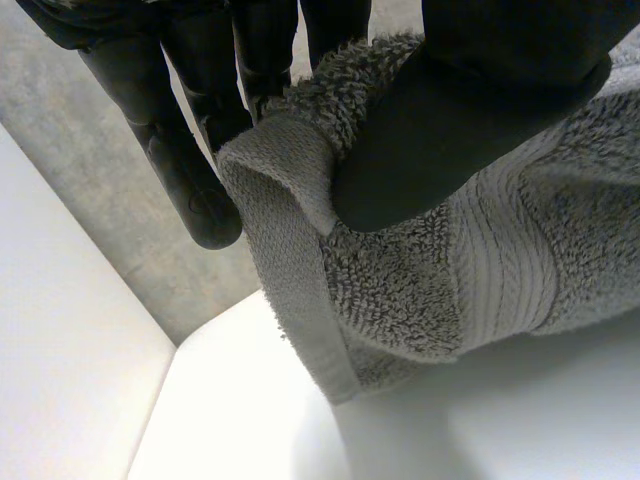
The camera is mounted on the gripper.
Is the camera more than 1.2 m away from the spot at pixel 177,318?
no
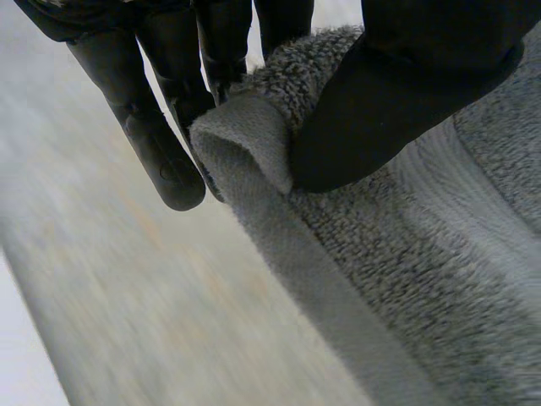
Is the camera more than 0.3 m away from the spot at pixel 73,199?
yes
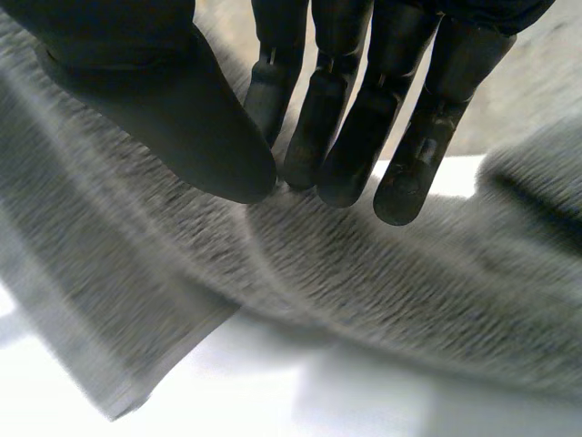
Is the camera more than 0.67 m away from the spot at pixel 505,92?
no
